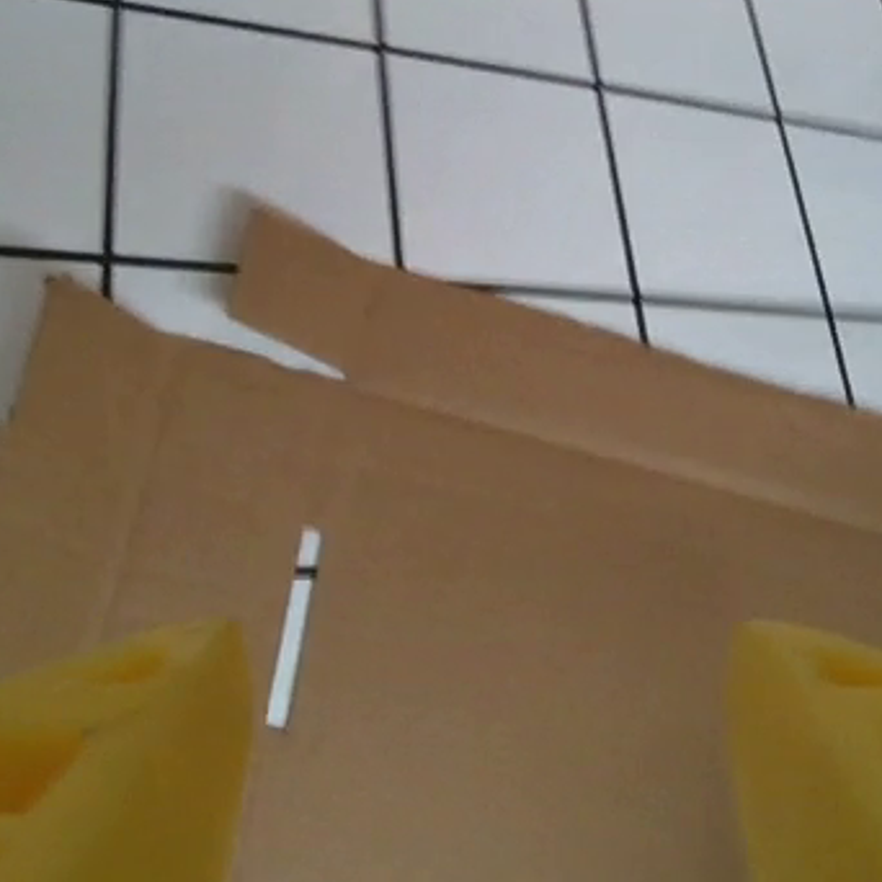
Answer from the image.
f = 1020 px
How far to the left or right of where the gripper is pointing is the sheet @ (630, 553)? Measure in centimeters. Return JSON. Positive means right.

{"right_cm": 5.4}

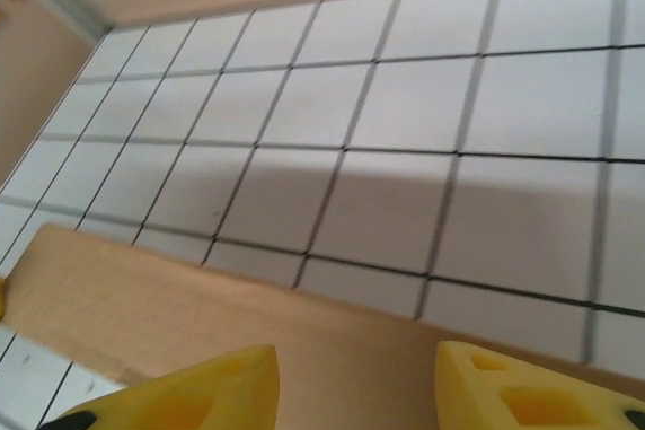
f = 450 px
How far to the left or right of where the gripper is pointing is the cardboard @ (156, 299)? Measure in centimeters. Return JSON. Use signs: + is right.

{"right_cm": -7.8}

